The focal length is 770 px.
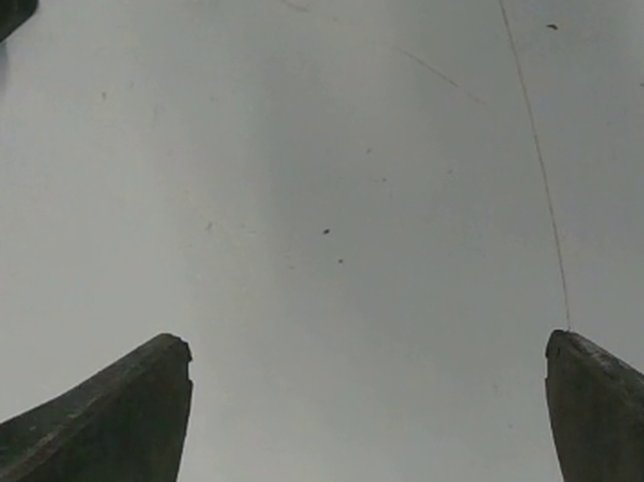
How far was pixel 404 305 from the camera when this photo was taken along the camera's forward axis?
256 millimetres

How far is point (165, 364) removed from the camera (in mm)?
130

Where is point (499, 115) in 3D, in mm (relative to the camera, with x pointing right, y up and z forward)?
(54, 38, 231)

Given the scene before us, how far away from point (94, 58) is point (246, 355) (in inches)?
5.01

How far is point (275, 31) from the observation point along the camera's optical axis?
0.262 metres

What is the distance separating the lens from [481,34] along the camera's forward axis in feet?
0.752

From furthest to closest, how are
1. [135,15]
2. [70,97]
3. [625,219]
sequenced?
[70,97]
[135,15]
[625,219]

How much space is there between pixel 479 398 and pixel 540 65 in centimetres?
10.7

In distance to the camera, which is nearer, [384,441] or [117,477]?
[117,477]

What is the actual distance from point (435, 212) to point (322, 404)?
0.274 ft

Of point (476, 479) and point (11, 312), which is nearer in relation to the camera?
point (476, 479)

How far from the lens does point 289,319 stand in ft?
0.914

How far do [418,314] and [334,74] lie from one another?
0.084 meters

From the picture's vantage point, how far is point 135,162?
0.986ft

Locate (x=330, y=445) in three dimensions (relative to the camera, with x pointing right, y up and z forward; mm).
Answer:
(4, -74, 279)

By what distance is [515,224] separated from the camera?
0.766 ft

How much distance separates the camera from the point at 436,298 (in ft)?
0.820

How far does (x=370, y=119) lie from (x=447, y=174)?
0.103 feet

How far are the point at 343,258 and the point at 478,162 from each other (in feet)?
0.189

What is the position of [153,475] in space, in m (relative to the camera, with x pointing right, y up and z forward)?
(-0.027, -0.038, 0.124)

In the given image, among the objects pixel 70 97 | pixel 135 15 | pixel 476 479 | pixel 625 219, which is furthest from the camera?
pixel 70 97

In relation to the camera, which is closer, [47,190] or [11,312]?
[47,190]

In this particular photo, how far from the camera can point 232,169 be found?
0.279 metres
